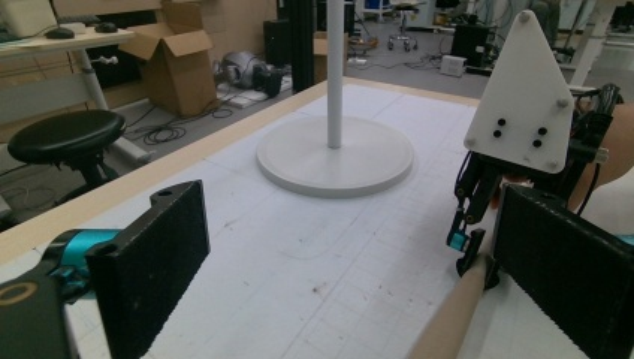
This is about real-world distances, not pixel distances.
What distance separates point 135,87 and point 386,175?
8.535 ft

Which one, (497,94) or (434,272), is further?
(434,272)

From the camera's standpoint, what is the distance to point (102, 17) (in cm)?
208.4

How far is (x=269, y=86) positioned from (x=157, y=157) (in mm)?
1116

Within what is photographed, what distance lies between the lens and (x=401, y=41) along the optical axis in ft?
13.32

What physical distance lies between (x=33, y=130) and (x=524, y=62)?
1307 millimetres

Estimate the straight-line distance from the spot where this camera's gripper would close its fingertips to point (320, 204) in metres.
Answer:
0.24

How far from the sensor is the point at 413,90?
69.1 centimetres

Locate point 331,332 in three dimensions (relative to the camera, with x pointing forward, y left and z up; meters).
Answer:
(0.230, -0.010, -0.109)

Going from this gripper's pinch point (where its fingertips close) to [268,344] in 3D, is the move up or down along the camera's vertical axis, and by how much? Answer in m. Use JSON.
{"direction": "down", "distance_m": 0.107}

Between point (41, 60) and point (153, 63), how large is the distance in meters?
0.57

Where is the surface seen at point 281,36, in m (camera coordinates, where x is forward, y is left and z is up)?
(3.086, 0.338, 1.363)

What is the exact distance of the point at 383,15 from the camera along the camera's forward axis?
4384 millimetres

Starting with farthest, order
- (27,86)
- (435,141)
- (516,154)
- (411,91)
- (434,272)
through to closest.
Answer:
(27,86) → (411,91) → (435,141) → (434,272) → (516,154)

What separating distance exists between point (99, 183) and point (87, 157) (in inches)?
5.02

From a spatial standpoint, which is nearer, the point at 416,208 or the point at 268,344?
the point at 268,344

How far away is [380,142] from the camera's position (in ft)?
1.48

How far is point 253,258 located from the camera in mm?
291

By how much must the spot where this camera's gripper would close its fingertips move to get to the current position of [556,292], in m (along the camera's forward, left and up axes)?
(-0.041, -0.045, -0.018)

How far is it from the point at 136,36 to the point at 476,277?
228.4 centimetres

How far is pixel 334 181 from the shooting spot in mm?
372

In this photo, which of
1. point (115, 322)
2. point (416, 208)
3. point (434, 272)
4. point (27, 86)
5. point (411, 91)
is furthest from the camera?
point (27, 86)

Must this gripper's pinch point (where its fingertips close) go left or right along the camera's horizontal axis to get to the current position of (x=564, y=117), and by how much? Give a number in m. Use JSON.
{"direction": "right", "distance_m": 0.126}

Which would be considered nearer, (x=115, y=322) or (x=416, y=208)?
(x=115, y=322)

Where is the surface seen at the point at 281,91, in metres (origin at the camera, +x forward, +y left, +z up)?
(2.659, 0.291, 0.717)

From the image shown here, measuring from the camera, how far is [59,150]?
0.94 m

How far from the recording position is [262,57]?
10.927 ft
